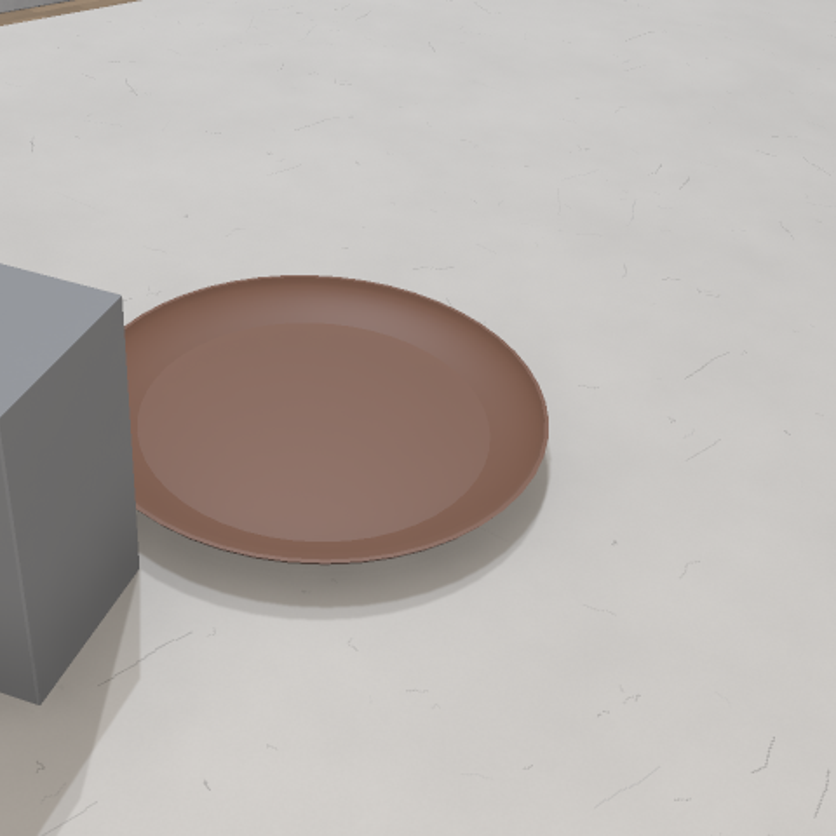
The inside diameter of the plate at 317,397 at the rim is 13.4 cm.
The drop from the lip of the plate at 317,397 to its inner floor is 0.8 cm.
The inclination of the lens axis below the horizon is 38°.
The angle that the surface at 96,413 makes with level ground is 90°.
